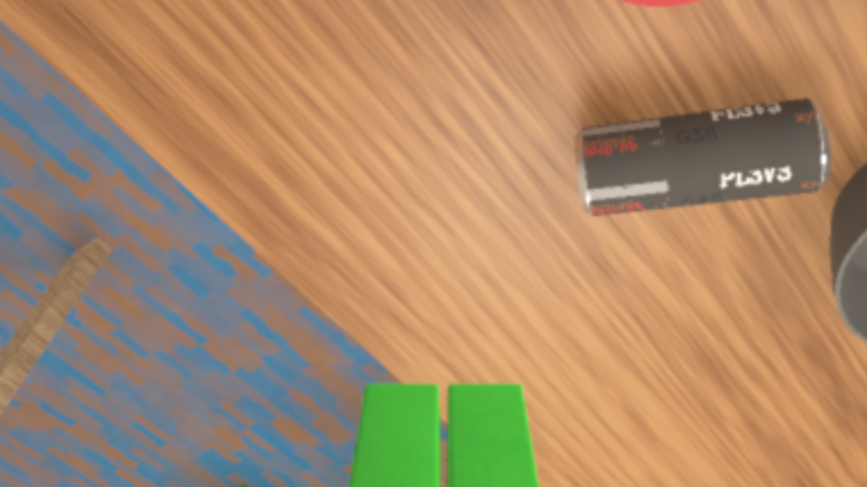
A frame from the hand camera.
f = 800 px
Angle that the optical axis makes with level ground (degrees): 49
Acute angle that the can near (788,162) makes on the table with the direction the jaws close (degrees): 13
